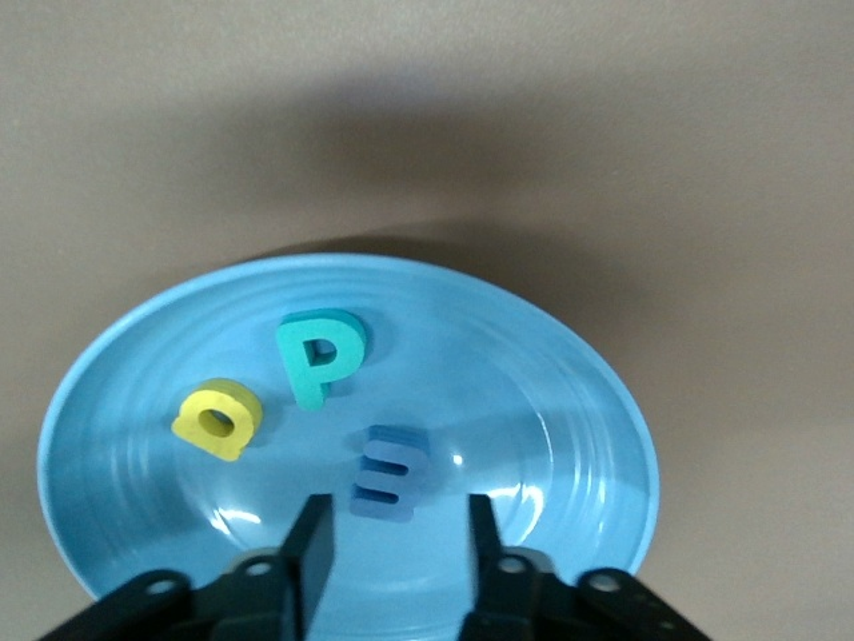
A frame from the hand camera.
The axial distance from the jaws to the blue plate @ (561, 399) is 6 mm.
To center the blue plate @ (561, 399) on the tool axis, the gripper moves 52 mm to the right and 38 mm up.
